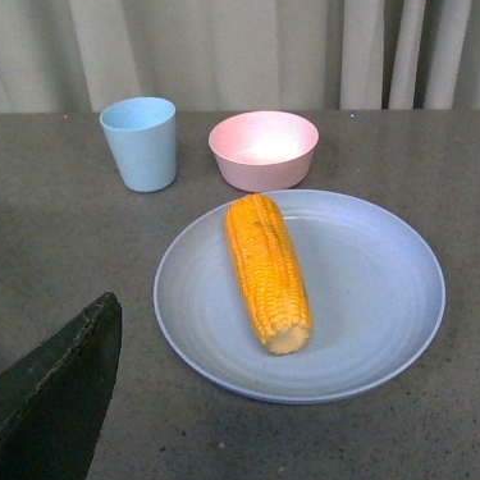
<question>Counting pixel columns from the left edge, does the plate at (374,280) come after the middle column?</question>
<answer>Yes</answer>
<question>Moving sideways, through which edge could the plate at (374,280) leave the frame only after the longer trip: right or left?</question>
<answer>Left</answer>
